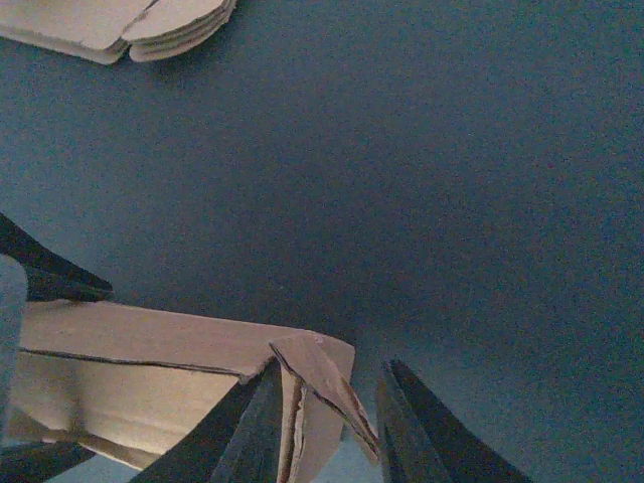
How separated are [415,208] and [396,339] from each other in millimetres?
72

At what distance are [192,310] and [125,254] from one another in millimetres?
62

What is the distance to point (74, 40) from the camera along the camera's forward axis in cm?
28.4

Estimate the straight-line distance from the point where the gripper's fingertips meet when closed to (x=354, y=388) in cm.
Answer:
11.5

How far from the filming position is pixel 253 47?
0.269 metres

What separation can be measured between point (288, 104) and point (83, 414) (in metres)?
0.199

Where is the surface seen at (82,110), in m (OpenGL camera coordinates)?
(-0.173, 0.097, -0.286)

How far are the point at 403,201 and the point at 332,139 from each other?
0.058 meters

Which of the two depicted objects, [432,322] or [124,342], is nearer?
[124,342]

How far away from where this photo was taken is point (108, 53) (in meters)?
0.284

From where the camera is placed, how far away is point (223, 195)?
0.804 ft

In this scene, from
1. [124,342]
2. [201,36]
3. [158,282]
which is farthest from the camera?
[201,36]

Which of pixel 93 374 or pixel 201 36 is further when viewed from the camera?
pixel 201 36

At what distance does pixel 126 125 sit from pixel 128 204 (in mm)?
61

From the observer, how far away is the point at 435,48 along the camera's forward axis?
0.241 meters

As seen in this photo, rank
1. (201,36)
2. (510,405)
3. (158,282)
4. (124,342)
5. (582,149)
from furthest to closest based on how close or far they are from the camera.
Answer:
(201,36) → (158,282) → (582,149) → (510,405) → (124,342)

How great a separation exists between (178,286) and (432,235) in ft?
0.493

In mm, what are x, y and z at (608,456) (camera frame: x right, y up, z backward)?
(129, -95, -174)

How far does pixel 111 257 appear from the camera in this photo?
251 millimetres

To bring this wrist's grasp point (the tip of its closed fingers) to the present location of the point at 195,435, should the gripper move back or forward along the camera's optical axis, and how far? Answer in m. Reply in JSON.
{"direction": "back", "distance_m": 0.036}

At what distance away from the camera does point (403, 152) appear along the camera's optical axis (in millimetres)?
228

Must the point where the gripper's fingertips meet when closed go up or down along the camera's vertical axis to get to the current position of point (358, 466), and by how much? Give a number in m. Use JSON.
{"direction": "down", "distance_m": 0.077}

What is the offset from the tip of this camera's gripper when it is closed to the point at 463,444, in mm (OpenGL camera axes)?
(18, 5, 40)

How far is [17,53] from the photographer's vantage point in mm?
314

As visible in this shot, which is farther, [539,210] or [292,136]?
[292,136]

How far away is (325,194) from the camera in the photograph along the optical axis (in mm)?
231

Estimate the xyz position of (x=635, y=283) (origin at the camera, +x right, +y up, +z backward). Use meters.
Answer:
(0.153, -0.019, -0.188)
